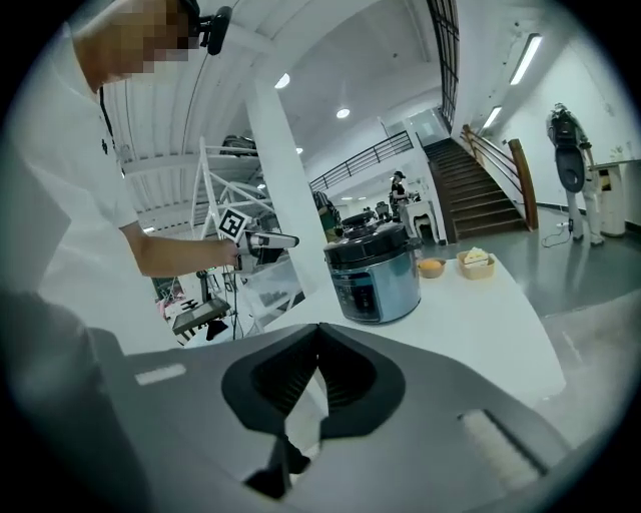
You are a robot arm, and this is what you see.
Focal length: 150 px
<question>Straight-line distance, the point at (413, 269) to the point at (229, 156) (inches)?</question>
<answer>That's roughly 55.2 in.</answer>
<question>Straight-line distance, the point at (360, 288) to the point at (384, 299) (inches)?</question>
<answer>That's roughly 2.4 in.</answer>
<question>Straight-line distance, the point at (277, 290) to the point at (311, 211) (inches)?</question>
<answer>That's roughly 28.0 in.</answer>
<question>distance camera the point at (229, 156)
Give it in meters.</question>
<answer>The camera is 0.985 m from the point at (229, 156).</answer>
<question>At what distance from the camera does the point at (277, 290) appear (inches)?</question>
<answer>That's 48.8 in.</answer>
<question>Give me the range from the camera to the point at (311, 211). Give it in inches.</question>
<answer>46.4 in or so.</answer>
